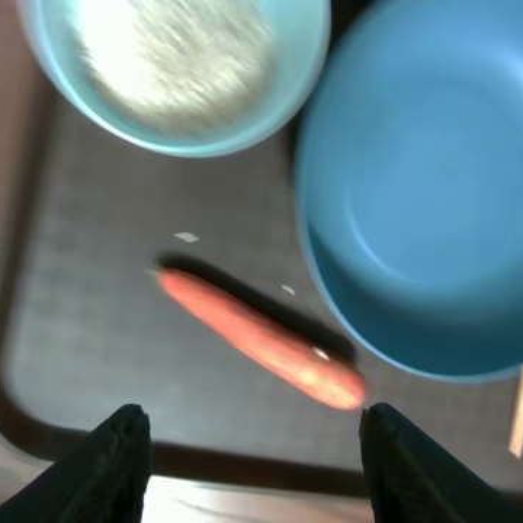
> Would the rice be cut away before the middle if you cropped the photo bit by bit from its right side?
no
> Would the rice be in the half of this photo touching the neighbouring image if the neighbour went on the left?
yes
